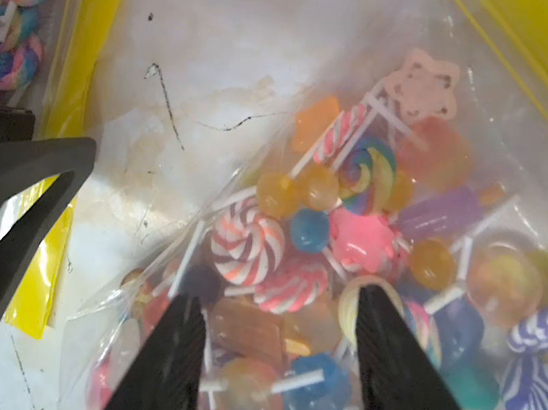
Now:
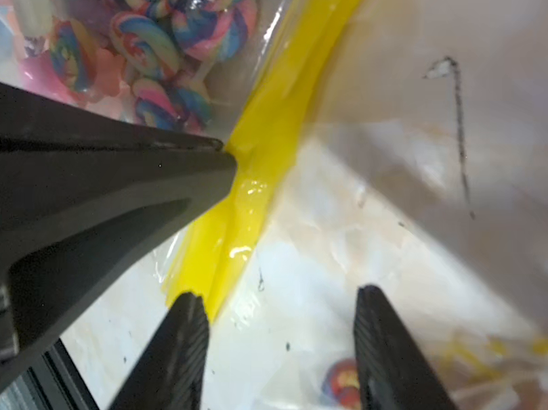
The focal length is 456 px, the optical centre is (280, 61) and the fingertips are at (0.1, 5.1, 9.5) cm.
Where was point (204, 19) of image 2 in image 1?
[2, 60]
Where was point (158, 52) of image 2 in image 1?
out of view
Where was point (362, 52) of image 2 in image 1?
[109, 75]
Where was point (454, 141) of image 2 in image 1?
[166, 109]
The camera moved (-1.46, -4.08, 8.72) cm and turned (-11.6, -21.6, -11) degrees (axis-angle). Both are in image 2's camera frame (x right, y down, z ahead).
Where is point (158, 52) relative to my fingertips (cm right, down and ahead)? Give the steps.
In image 1: out of view, so can't triangulate
Estimated depth ≈ 15.1 cm
Right of the camera = (x − centre x) × depth / focal length = (158 − 280) × 15.1 / 456 = -4.0 cm
Down from the camera = (y − centre y) × depth / focal length = (52 − 61) × 15.1 / 456 = -0.3 cm
From the fingertips = (right, down, depth) − fingertips = (-4.0, -0.3, 15.1) − (0.1, 5.1, 9.5) = (-4.1, -5.4, 5.6) cm
Between the fingers? no
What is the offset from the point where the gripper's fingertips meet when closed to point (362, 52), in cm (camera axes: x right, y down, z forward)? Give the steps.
In image 1: (109, 75)
Lens distortion: small
Corrected for the turn = (109, 75) rotated by (11.6, 21.6, 11) degrees = (296, -32)
Disparity in y = -32 − 52 = -84 px
Pixels from centre = -32 − 61 = -93 px
Depth = (focal length × move down − pixels from centre × move ahead) / disparity = (456 × (-4.08) − (-93) × 8.72) / (-84) = (-1860.48 − (-810.96)) / (-84) = -1049.52 / (-84) = 12.5 cm
Right of the camera = (x − centre x) × depth / focal length = (362 − 280) × 12.5 / 456 = 2.2 cm
Down from the camera = (y − centre y) × depth / focal length = (52 − 61) × 12.5 / 456 = -0.2 cm
From the fingertips = (right, down, depth) − fingertips = (2.2, -0.2, 12.5) − (0.1, 5.1, 9.5) = (2.1, -5.3, 3.0) cm
Between the fingers? no
